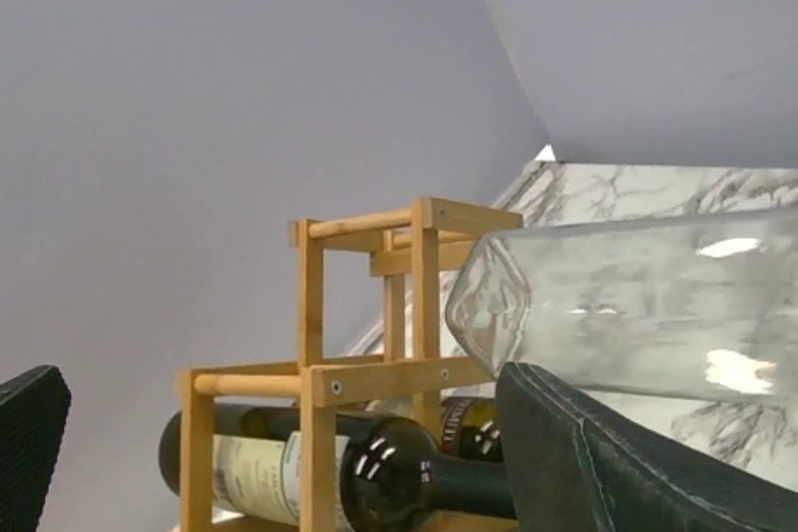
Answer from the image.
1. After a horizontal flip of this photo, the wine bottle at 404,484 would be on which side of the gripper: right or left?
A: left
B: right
A
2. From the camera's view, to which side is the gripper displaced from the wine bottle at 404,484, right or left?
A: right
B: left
B
